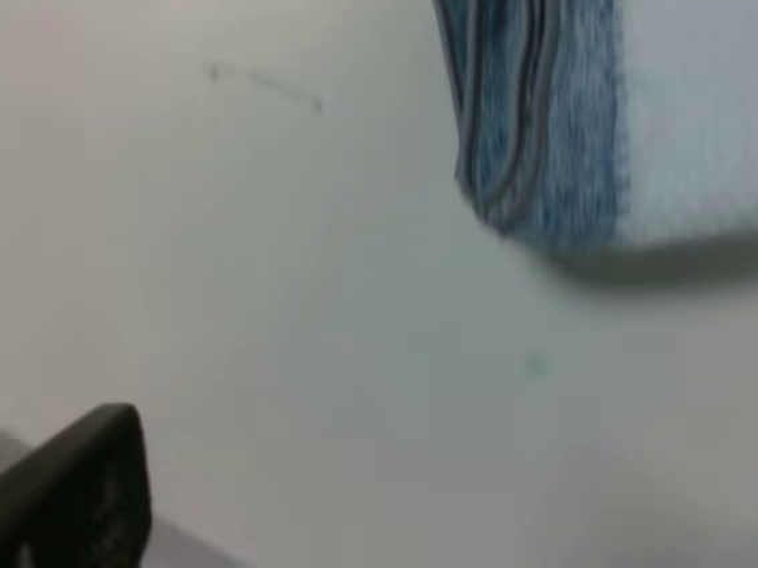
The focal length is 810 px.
**In image terms, is the towel at (653, 77) left of the end effector? Write 1 for yes and 0 for no.**
0

**how about the towel at (653, 77), up or down from the tool axis in the gripper cam?**
up

**What is the projected distance from the fingertips to the towel at (653, 77) along the approach direction?**
~19.2 cm

